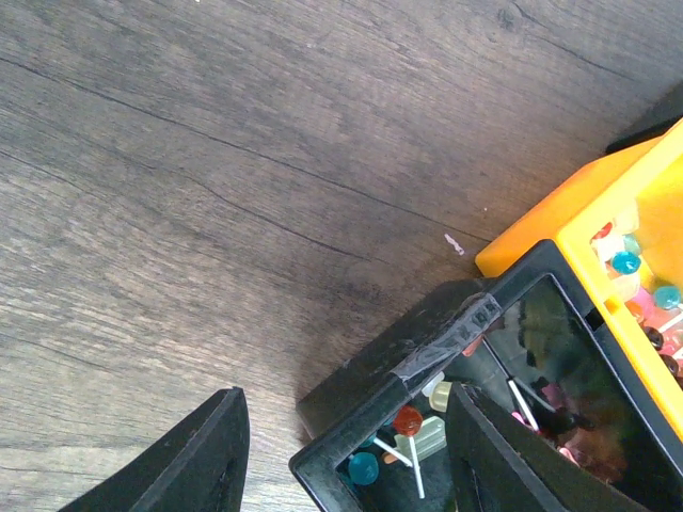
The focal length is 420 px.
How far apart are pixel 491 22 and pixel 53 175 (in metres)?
0.25

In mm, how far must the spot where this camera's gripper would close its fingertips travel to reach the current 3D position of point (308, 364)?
112

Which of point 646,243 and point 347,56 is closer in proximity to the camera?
point 347,56

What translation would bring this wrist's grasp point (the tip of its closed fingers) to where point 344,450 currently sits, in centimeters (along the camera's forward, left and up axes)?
(3.1, 0.1, -2.3)

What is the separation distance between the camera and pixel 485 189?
239 mm

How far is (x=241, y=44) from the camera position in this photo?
208mm

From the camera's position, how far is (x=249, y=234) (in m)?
0.20

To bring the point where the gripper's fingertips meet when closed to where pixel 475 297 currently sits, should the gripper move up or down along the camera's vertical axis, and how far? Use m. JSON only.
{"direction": "up", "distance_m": 0.021}

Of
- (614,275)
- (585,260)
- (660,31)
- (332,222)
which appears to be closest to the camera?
(585,260)

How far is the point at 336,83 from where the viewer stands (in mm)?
220

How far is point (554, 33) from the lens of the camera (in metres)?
0.26

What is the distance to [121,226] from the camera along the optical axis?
0.613ft

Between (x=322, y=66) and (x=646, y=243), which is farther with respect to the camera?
(x=646, y=243)

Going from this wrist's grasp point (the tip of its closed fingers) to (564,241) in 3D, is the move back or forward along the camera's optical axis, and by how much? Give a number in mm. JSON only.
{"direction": "forward", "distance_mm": 59}

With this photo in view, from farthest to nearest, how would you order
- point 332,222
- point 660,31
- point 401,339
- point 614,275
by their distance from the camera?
point 660,31
point 614,275
point 332,222
point 401,339

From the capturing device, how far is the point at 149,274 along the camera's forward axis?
0.618 feet

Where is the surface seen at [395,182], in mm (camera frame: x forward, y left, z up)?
(224, -27, 41)

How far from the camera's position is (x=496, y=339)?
223mm

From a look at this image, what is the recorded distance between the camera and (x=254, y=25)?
211 mm

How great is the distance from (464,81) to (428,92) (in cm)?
2.5

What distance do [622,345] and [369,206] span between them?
0.13 m

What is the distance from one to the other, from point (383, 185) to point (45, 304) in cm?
16.6

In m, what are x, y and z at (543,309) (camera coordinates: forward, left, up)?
(0.171, -0.081, -0.021)

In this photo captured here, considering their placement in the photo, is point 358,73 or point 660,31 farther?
point 660,31

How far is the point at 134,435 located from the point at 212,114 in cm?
15.1

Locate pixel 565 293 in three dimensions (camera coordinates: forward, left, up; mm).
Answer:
(154, -81, -13)
